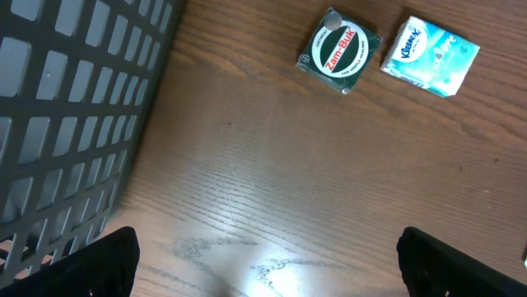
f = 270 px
Please give the three-axis offset from the jaws to the green Zam-Buk tin at pixel (x=342, y=44).
A. right 7.7 cm; up 4.9 cm; forward 21.1 cm
B. left 7.7 cm; down 4.9 cm; forward 21.1 cm
C. right 7.7 cm; down 4.9 cm; forward 21.1 cm
D. left 7.7 cm; up 4.9 cm; forward 21.1 cm
A

Please give the three-axis offset from the jaws to the Kleenex pack at pixel (x=431, y=57).
A. right 16.1 cm; down 3.9 cm; forward 20.0 cm
B. left 16.1 cm; up 3.9 cm; forward 20.0 cm
C. right 16.1 cm; up 3.9 cm; forward 20.0 cm
D. left 16.1 cm; down 3.9 cm; forward 20.0 cm
C

